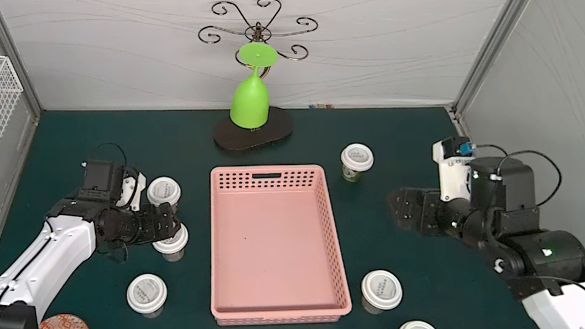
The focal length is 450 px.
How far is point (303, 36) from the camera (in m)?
0.940
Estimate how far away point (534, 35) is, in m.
0.995
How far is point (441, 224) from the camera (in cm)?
64.2
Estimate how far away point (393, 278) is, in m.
0.847
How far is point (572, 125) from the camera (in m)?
0.864
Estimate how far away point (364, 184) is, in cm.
111.7
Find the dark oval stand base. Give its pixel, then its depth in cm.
(229, 137), 117.0 cm
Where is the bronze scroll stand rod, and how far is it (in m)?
(263, 36), 0.939 m
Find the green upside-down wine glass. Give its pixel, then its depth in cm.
(249, 100), 92.4 cm
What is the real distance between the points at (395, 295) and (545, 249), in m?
0.380
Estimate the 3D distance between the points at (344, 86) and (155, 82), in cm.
51.1
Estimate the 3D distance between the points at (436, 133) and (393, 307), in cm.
56.9
